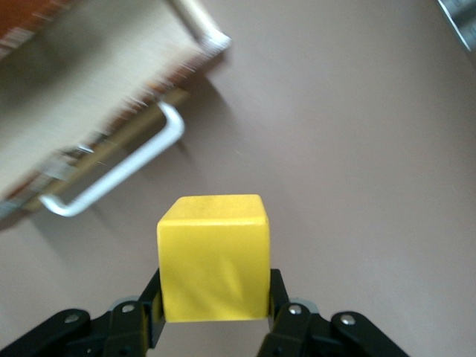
> If the yellow block at pixel (212, 237) were put where the handle is and the handle where the yellow block at pixel (212, 237) is, would the handle be moving toward the camera?
yes
> Does the right half of the photo contain less or more of the handle than the left half?
less
> With a depth crop keeping only points farther than some threshold, which of the yellow block at pixel (212, 237) or the handle could be kept while the other is removed?
the handle
